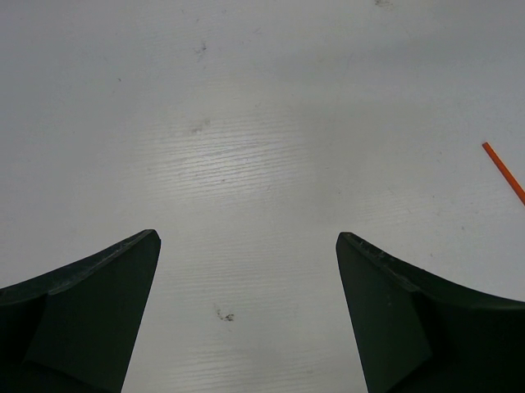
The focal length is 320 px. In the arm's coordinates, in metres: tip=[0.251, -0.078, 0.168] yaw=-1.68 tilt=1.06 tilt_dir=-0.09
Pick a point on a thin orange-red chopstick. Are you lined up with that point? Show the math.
Thin orange-red chopstick: pixel (505, 172)
Spot straight below the gripper: (259, 248)
Gap right in the image: about 0.233 m
Gap up in the image: about 0.072 m
Image right, in the arm's axes = (cos(yaw), sin(yaw)) = (cos(-1.68), sin(-1.68)) = (-0.109, -0.994)
Image up, in the arm's axes = (-sin(yaw), cos(yaw)) = (0.994, -0.109)
Move = gap right * image right + gap up * image up = 0.233 * (-0.109, -0.994) + 0.072 * (0.994, -0.109) = (0.046, -0.239) m
Goal = tip + move = (0.251, -0.078) + (0.046, -0.239) = (0.297, -0.317) m
Distance to move = sqrt(0.046^2 + (-0.239)^2) = 0.243 m
Lined up (within 0.02 m)? 0.243 >= 0.02, so no
